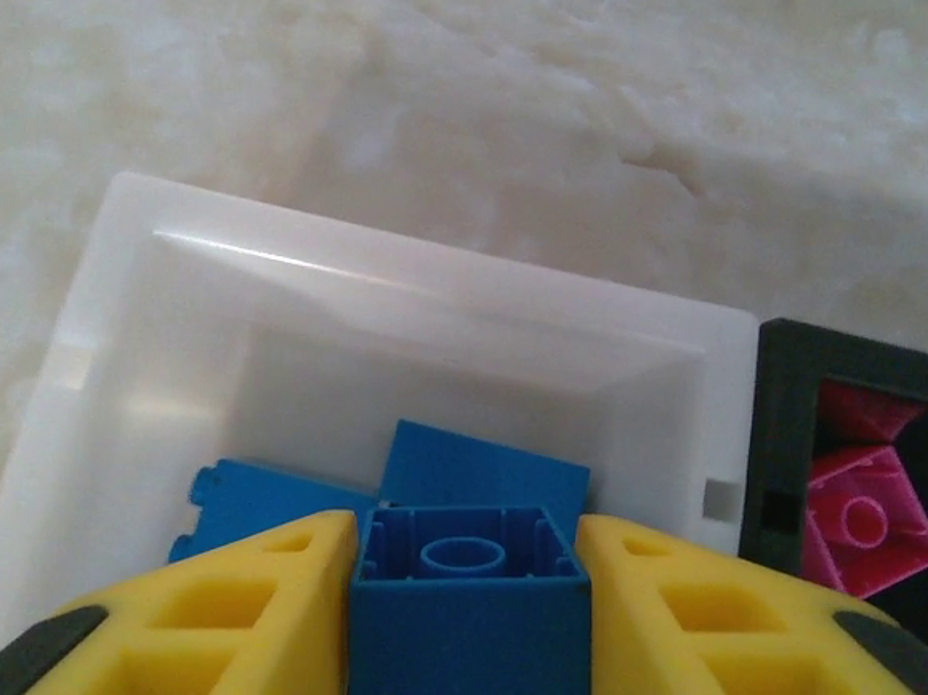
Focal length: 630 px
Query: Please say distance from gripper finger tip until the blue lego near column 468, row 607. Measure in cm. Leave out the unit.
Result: 1.6
